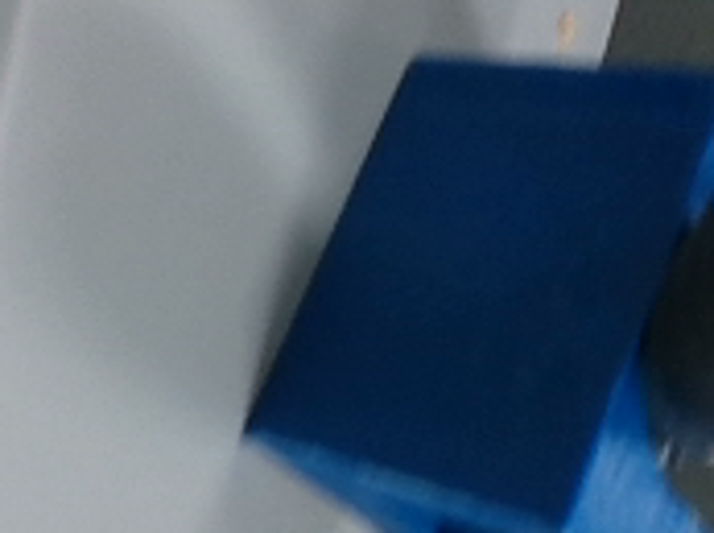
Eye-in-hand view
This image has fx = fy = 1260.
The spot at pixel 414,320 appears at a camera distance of 5 in.
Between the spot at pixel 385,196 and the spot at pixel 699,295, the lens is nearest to the spot at pixel 699,295.
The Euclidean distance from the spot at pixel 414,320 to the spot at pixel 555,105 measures 1 in.
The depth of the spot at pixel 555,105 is 5 in.
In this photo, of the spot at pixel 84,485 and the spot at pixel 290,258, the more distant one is the spot at pixel 290,258.
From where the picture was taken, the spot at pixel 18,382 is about 4 in away.
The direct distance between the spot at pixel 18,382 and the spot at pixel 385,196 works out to 2 in.
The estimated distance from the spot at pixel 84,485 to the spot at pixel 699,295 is 2 in.
